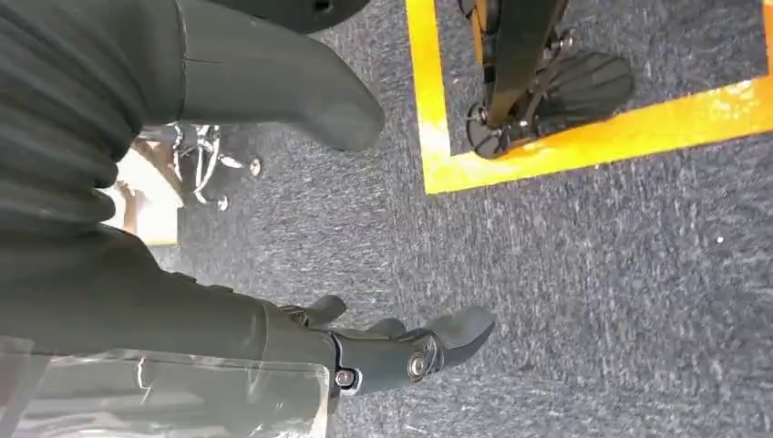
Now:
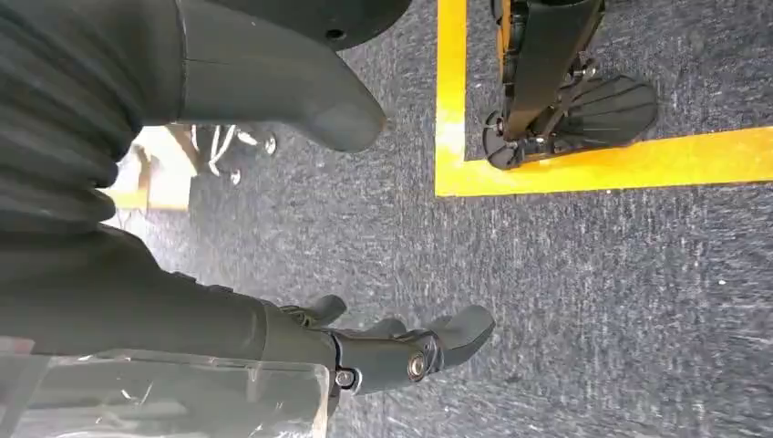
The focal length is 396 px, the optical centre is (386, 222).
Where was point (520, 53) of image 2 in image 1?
[498, 31]
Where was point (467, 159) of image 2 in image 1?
[453, 153]
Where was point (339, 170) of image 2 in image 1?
[327, 182]
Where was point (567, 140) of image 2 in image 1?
[550, 120]
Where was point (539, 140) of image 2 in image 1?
[522, 124]
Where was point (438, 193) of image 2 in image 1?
[428, 191]
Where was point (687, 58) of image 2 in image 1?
[655, 28]
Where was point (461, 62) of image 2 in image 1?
[436, 61]
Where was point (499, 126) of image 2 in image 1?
[481, 115]
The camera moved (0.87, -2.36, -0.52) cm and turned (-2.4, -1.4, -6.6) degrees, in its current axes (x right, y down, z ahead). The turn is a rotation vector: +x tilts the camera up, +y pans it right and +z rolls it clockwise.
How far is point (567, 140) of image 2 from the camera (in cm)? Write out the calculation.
Same point in image 1: (550, 120)
Lens distortion: small
Without the rotation = (550, 120) rotated by (2.4, 1.4, 6.6) degrees = (575, 122)
Parallax in y = 122 - 140 = -18 px
Pixels from centre = 122 - 222 = -100 px
Depth = (focal length · move down - pixels from centre · move ahead) / parallax = (396 · (-2.36) - (-100) · (-0.52)) / (-18) = (-934.56 - 52) / (-18) = -986.56 / (-18) = 54.8 cm
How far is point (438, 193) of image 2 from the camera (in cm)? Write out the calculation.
Same point in image 1: (428, 191)
Lens distortion: small
Without the rotation = (428, 191) rotated by (2.4, 1.4, 6.6) degrees = (442, 180)
Parallax in y = 180 - 193 = -13 px
Pixels from centre = 180 - 222 = -42 px
Depth = (focal length · move down - pixels from centre · move ahead) / parallax = (396 · (-2.36) - (-42) · (-0.52)) / (-13) = (-934.56 - 21.84) / (-13) = -956.4 / (-13) = 73.6 cm
